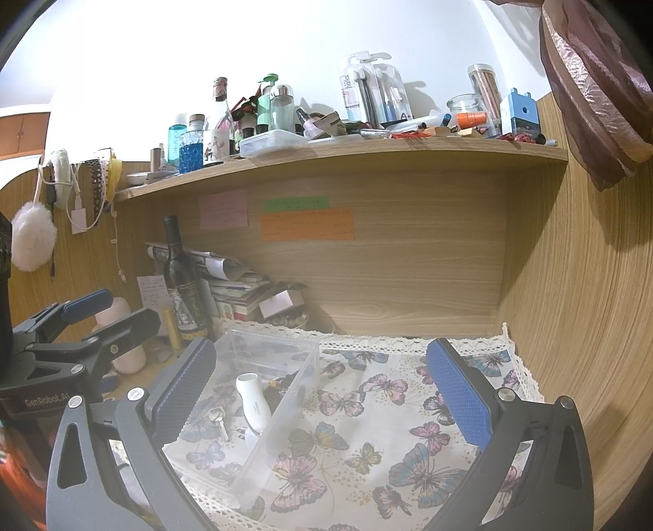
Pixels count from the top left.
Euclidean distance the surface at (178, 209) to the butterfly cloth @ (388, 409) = 67.6 centimetres
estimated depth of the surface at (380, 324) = 53.1 centimetres
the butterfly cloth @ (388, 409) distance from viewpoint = 31.6 centimetres
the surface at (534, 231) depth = 28.5 centimetres
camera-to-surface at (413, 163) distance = 33.0 centimetres
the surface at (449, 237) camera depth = 44.2 centimetres
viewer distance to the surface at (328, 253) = 52.4 centimetres
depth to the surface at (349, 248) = 50.8 centimetres
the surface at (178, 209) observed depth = 60.5 centimetres
